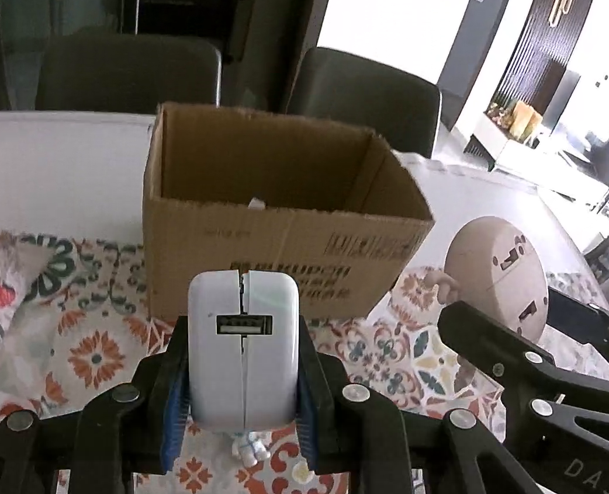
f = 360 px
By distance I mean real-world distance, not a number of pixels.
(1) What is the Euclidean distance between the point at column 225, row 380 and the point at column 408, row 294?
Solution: ~15.4 in
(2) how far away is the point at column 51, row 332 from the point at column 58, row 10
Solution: ~58.5 in
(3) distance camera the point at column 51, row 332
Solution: ~10.7 in
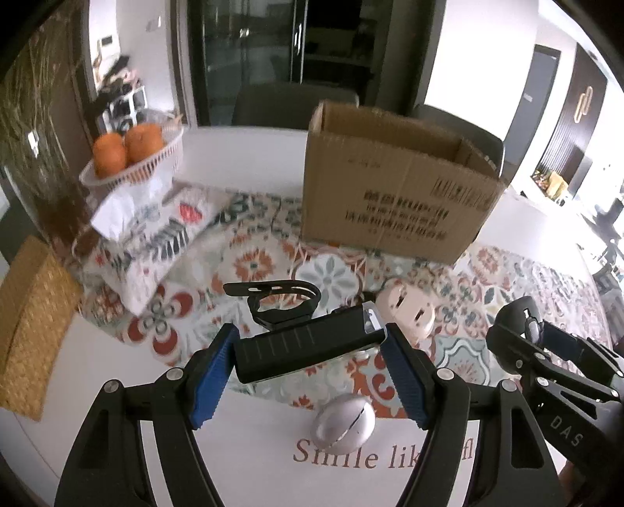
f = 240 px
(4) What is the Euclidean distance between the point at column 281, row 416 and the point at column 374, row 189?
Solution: ~9.6 in
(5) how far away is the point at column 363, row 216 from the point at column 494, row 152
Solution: ~29.4 in
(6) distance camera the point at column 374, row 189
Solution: ~9.3 in
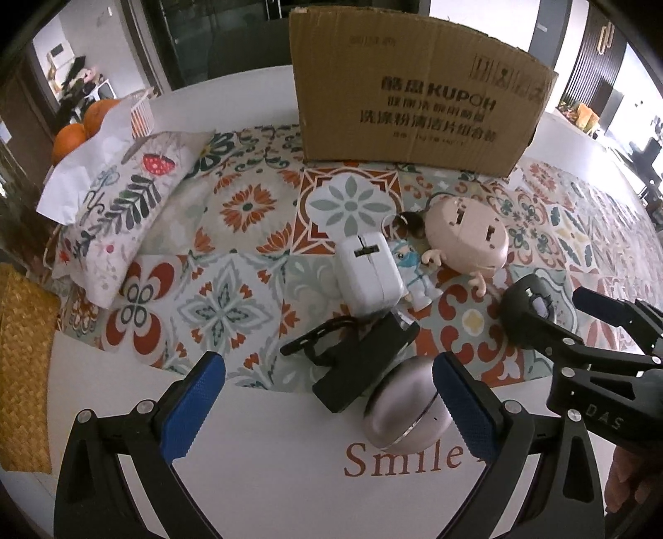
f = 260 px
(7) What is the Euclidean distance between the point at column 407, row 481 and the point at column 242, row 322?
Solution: ~6.3 in
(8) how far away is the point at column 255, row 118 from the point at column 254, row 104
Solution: ~2.2 in
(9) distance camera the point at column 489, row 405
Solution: ~2.6 in
